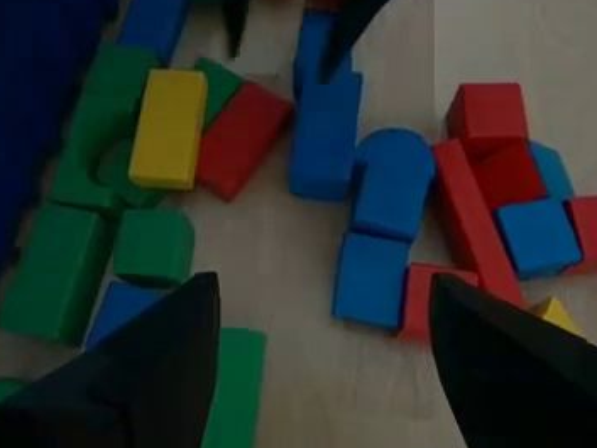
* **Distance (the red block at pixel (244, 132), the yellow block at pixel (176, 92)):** 3.9 centimetres
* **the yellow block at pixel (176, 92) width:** 3.1 centimetres
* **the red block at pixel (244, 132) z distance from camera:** 28.1 centimetres
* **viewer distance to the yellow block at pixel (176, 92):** 27.5 centimetres
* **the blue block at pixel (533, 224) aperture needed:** 3.1 centimetres
